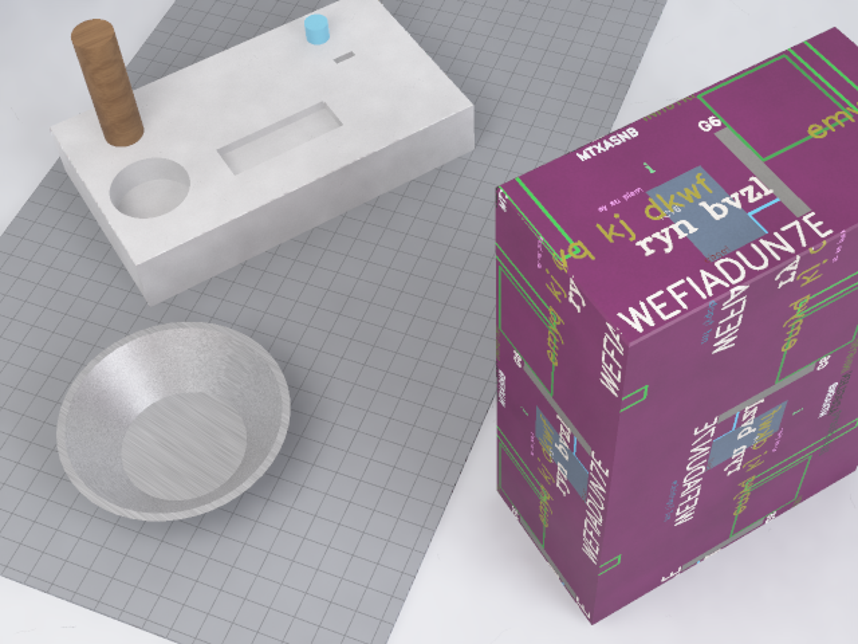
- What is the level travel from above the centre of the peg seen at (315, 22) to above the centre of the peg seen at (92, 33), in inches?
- About 4.8 inches.
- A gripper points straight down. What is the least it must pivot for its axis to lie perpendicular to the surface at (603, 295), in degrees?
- About 0 deg.
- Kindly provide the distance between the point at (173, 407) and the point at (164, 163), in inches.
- About 5.4 inches.
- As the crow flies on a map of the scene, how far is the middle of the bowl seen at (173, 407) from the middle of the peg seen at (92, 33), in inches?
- About 7.1 inches.
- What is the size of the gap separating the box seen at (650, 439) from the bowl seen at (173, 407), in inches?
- About 3.8 inches.
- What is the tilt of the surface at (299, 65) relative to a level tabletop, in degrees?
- About 0 deg.
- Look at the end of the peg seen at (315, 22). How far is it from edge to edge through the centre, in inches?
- About 0.5 inches.
